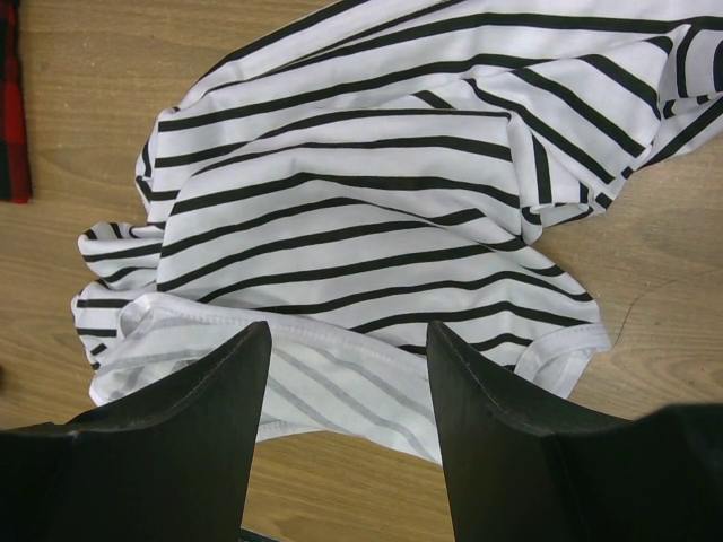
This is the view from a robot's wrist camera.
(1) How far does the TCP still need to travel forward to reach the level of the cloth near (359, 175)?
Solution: 0.070 m or so.
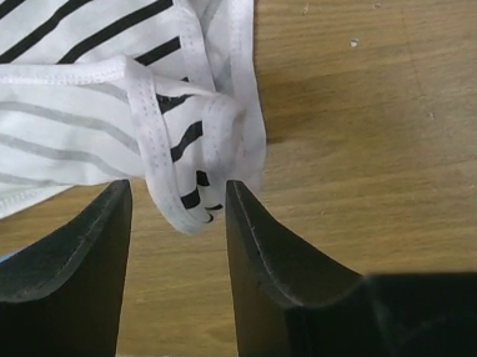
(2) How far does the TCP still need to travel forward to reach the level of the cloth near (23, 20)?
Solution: 0.105 m or so.
